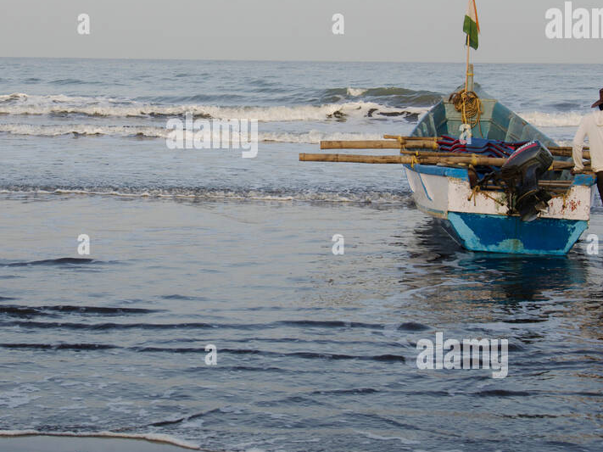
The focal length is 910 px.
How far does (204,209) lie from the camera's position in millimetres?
13836

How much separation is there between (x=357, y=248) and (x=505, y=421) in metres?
5.99

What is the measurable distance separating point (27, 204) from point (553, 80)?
187ft

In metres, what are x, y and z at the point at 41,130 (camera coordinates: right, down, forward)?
(-7.72, -2.83, 26.43)

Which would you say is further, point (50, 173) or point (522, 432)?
point (50, 173)

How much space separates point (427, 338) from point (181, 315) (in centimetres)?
198

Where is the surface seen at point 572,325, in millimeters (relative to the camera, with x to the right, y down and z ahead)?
(2178, 794, 7689)

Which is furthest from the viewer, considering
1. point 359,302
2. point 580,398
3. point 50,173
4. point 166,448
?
point 50,173

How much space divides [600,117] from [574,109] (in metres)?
30.6

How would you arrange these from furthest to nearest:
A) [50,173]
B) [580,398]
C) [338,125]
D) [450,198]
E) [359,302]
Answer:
[338,125]
[50,173]
[450,198]
[359,302]
[580,398]

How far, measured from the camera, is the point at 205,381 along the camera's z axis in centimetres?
587

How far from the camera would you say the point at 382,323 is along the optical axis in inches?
298

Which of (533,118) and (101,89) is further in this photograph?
(101,89)

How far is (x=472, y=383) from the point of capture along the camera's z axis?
6004mm

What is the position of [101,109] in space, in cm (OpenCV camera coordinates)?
(-766, -444, 3428)

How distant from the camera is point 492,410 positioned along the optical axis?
18.1 feet

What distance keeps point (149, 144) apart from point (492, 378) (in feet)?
62.1

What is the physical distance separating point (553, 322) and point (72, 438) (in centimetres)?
441

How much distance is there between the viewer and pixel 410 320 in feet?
25.3

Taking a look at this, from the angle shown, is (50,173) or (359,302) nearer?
(359,302)

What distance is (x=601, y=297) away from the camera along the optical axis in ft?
28.9

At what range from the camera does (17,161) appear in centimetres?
1912

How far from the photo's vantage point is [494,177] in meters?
10.3
